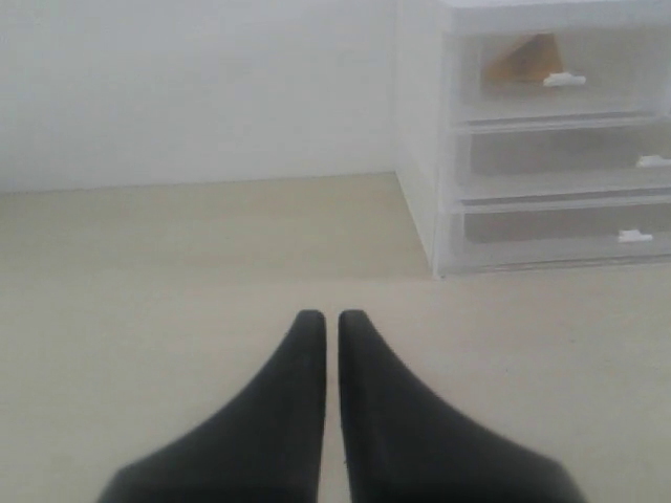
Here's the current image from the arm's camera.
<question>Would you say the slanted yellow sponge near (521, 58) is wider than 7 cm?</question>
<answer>no</answer>
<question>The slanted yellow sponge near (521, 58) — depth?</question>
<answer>0.393 m, roughly.</answer>
